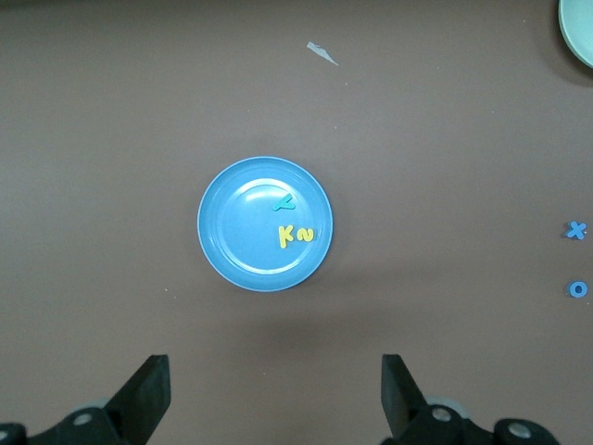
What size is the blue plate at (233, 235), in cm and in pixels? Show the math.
Real size: about 19.8 cm
Edges: (197, 224), (333, 224)
Size in pixels = 333 - 197 = 136 px
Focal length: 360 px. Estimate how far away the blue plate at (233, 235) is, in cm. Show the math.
Distance from the camera = focal length * real size / size in pixels = 360 * 19.8 / 136 = 52.4 cm
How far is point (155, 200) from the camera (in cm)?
54.9
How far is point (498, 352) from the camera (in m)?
0.545
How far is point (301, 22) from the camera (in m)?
0.527
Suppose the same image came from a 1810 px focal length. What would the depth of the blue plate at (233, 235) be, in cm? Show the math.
Distance from the camera = focal length * real size / size in pixels = 1810 * 19.8 / 136 = 263.5 cm
